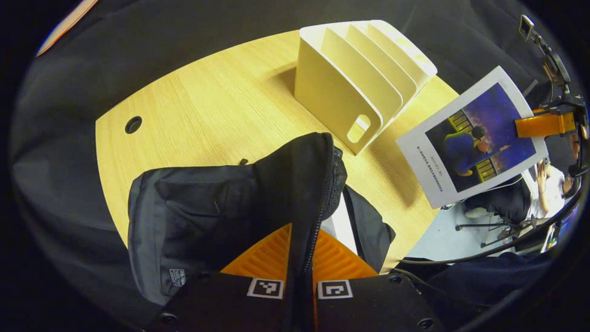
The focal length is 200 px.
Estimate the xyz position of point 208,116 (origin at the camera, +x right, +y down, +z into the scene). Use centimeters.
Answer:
(-19.7, -12.4, 39.4)

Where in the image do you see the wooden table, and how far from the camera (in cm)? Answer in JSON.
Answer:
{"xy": [197, 106], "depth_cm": 40.1}

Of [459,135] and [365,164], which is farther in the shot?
[365,164]

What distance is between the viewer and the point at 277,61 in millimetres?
482

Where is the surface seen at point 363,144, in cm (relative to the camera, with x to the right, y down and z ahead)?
(13.2, -4.5, 35.1)

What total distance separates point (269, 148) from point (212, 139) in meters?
0.124

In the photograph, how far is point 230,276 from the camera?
0.072 m

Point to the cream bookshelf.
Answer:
(357,82)

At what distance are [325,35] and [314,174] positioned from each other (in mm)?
360

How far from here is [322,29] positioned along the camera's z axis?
0.296m

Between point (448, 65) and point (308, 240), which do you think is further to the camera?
point (448, 65)

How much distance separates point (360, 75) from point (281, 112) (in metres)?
0.194

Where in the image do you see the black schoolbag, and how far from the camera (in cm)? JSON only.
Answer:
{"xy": [203, 215], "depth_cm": 27.4}

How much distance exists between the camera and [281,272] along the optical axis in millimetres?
87

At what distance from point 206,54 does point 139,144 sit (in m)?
0.362

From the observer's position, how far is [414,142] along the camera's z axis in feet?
0.950

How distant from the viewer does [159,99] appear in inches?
15.81

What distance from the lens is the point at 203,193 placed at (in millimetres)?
282

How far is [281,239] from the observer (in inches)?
4.60

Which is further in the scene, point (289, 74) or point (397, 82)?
point (289, 74)
